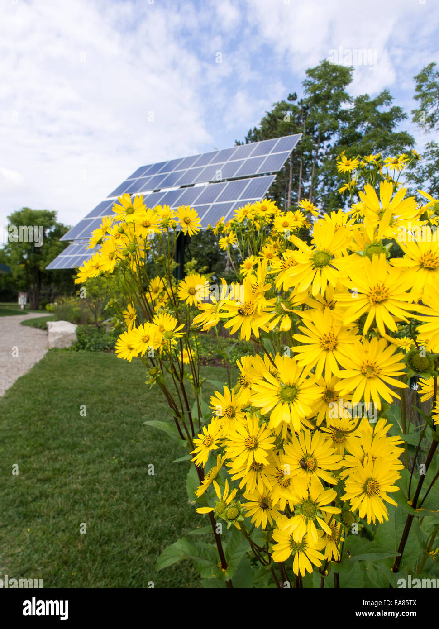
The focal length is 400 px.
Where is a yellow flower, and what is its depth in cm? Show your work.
Position in the image: (376, 293)
Endpoints: (351, 256), (397, 330)
Apparent span = sqrt((397 - 351)^2 + (330 - 256)^2) = 87 px
Physical span ≈ 7.5 cm
Distance from the camera = focal length * physical span / apparent span = 400 * 7.5 / 87 = 34.5 cm
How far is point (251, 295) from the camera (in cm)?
43.7
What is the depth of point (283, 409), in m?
0.382
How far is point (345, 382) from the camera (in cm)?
35.7
